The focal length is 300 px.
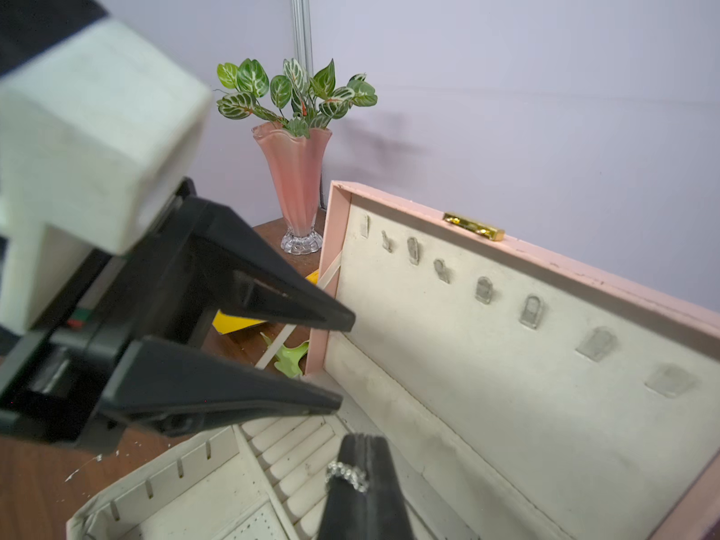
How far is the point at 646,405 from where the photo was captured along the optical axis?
139 millimetres

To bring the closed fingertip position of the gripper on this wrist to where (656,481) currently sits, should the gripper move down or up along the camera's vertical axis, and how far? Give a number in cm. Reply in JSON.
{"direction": "down", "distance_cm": 3.8}

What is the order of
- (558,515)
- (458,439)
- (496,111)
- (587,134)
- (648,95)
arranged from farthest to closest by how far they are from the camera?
(496,111) > (587,134) > (648,95) > (458,439) > (558,515)

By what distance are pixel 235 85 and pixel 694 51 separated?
0.596m

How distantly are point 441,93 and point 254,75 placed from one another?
0.323 metres

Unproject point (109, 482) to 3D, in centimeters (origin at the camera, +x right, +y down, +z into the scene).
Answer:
(-24.1, 19.0, 28.2)

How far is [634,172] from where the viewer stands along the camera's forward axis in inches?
15.95

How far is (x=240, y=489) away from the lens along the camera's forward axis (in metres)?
0.245

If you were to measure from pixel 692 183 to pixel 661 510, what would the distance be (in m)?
0.405

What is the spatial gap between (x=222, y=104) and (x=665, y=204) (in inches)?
25.04

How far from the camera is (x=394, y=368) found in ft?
0.802

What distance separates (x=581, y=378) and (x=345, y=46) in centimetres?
71.5

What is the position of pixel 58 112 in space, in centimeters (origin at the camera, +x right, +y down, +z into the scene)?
(-5.4, -2.6, 5.2)

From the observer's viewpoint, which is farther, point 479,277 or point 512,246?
point 479,277

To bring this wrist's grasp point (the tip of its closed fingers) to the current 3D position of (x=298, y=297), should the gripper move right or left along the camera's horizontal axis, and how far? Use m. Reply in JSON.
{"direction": "left", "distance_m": 0.028}

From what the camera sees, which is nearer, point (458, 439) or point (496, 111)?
point (458, 439)

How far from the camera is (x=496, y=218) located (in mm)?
552

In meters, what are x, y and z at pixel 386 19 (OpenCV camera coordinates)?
(0.049, -0.435, 0.566)

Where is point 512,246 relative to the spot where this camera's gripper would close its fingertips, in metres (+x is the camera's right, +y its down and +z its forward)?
(0.076, -0.062, 0.054)

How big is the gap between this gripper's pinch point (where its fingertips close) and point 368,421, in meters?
0.180

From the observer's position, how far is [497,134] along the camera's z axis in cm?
50.5

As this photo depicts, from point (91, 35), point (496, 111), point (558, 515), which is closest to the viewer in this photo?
point (91, 35)

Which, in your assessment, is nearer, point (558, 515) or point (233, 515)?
point (558, 515)

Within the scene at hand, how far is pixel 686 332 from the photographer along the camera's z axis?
0.124 m

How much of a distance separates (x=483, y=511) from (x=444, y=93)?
0.561 m

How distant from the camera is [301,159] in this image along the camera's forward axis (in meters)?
0.540

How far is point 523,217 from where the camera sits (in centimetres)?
51.9
